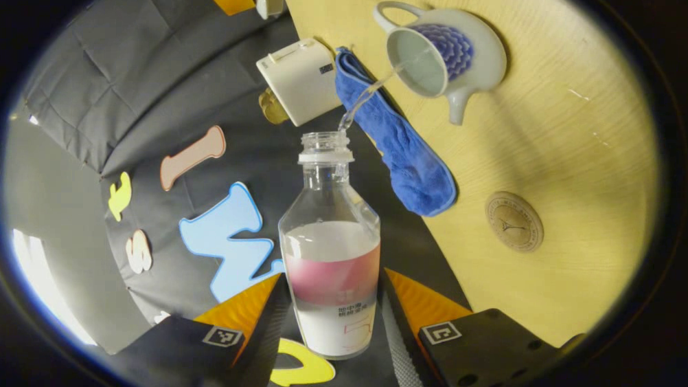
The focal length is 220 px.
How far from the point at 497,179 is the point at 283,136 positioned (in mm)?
498

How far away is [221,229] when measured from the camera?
0.507 m

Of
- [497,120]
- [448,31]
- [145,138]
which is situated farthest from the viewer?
[145,138]

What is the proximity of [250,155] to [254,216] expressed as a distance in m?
0.187

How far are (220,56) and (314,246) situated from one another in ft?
2.204

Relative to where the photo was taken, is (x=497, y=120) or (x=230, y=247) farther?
(x=230, y=247)

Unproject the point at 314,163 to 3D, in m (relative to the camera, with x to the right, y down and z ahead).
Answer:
(-0.015, -0.017, 0.112)

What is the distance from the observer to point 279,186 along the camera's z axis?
1.745 ft

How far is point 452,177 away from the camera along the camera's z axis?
0.293 m

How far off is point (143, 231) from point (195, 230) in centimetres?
24.7

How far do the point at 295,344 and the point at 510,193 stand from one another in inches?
24.35

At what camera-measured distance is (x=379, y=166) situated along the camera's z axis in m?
0.536

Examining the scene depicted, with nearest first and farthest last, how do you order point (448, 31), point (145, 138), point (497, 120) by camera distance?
point (448, 31), point (497, 120), point (145, 138)

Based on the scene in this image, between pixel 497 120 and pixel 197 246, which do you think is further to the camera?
pixel 197 246

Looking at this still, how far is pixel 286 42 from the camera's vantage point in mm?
478

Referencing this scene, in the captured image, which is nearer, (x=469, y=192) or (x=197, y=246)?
(x=469, y=192)

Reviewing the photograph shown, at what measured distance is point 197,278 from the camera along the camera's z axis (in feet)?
1.581

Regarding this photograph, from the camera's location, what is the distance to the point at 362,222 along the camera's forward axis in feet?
0.376

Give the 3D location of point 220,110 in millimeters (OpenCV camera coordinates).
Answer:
(-341, -259, 500)

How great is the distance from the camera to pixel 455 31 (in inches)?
3.24

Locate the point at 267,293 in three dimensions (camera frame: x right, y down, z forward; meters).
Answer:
(-0.042, 0.067, 0.109)

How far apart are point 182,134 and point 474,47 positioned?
0.685 meters

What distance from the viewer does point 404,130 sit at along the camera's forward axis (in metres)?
0.326
